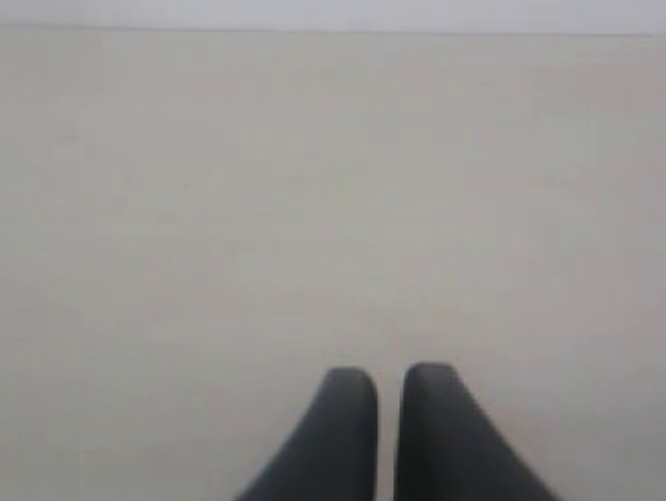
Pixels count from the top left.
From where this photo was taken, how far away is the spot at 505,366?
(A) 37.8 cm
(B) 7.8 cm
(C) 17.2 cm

(A) 37.8 cm

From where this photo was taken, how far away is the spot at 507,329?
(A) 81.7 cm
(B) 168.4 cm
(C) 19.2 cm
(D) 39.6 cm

(D) 39.6 cm

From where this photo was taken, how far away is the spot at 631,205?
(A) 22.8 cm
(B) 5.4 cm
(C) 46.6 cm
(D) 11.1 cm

(C) 46.6 cm

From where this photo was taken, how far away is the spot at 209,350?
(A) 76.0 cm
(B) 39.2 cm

(B) 39.2 cm

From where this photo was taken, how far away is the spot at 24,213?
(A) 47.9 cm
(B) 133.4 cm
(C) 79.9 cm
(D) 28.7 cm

(A) 47.9 cm

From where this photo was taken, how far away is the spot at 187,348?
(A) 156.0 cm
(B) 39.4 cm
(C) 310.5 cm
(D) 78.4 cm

(B) 39.4 cm

